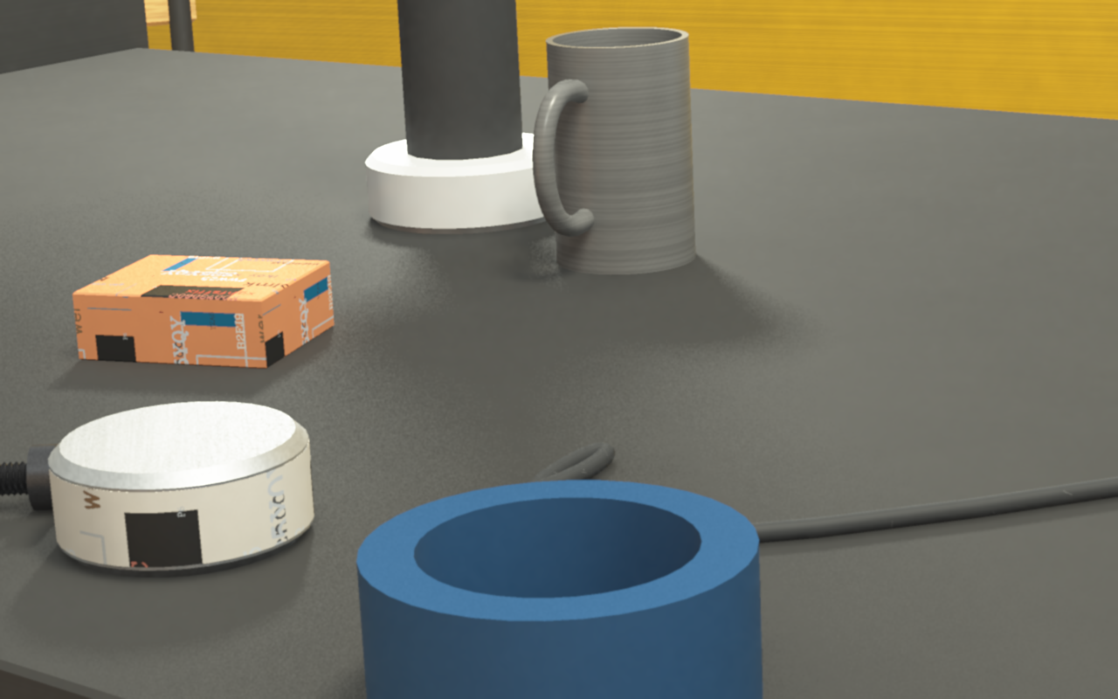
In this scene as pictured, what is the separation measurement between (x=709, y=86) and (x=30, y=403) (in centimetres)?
326.5

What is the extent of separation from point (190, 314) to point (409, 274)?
0.555 feet

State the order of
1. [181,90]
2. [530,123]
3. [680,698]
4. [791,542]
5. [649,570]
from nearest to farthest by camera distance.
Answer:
[680,698], [649,570], [791,542], [530,123], [181,90]

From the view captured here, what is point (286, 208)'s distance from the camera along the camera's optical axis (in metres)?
1.296

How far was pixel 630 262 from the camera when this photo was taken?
3.644 ft

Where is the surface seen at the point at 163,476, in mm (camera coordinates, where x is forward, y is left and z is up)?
(740, 124, -40)

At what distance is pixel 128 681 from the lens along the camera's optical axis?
2.199ft

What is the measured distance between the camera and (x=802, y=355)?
0.964m

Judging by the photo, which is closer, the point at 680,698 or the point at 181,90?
the point at 680,698

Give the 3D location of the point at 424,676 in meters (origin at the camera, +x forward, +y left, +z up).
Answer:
(0.590, 0.034, -0.082)

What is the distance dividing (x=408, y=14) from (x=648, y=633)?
0.686 m

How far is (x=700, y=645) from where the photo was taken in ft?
1.930

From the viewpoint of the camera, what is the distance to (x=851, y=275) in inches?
42.88

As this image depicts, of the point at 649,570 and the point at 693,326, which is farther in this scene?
the point at 693,326

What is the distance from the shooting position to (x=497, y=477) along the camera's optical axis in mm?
831

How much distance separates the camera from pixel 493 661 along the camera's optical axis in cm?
57.8
